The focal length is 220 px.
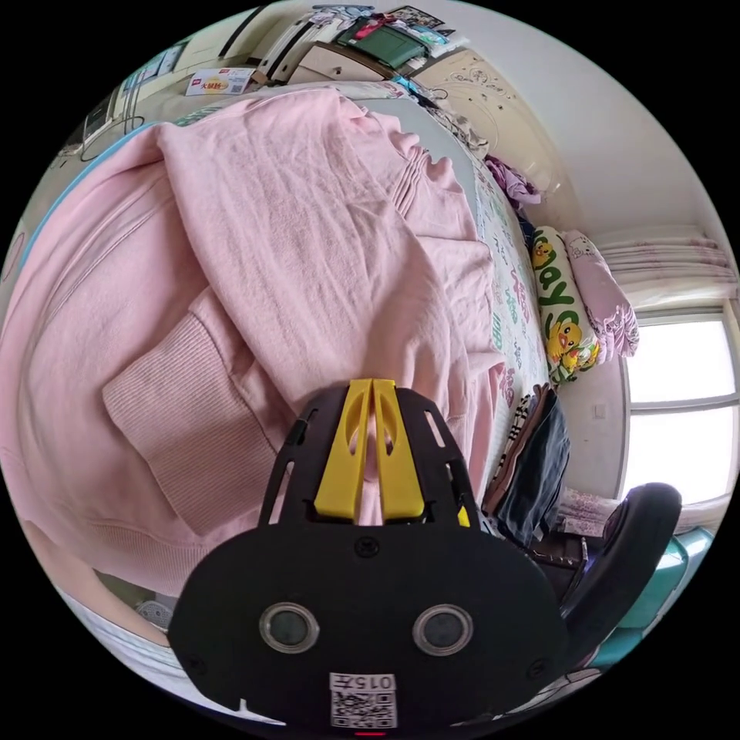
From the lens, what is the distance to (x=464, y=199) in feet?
0.922

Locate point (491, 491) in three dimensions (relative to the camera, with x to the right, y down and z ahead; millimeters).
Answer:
(222, 212, 332)

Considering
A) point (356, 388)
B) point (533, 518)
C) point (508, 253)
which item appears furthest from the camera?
point (508, 253)

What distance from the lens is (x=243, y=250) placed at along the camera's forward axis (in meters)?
0.093

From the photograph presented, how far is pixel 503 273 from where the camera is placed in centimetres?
46.1

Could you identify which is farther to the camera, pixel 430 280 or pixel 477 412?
pixel 477 412

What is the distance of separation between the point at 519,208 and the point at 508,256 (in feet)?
2.984

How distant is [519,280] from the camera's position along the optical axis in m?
0.583

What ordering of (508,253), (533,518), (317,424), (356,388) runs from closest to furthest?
(317,424) < (356,388) < (533,518) < (508,253)

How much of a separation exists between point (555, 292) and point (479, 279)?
0.815 meters

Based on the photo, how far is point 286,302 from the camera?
0.109 metres

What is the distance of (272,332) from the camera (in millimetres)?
102

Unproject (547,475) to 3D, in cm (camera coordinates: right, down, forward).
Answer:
(40.2, 22.5, 36.5)

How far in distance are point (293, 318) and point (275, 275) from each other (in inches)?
1.08

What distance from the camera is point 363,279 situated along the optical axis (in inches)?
5.99

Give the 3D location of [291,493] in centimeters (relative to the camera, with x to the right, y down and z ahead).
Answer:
(-2.7, 3.9, 6.3)

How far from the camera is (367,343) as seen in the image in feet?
0.501

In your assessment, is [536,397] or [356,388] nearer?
[356,388]

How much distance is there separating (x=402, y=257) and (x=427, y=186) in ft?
0.666

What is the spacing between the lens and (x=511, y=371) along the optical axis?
1.332 ft

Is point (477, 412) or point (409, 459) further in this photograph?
point (477, 412)

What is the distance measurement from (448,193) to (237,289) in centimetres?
36.9

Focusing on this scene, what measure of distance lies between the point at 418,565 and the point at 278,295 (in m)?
0.128
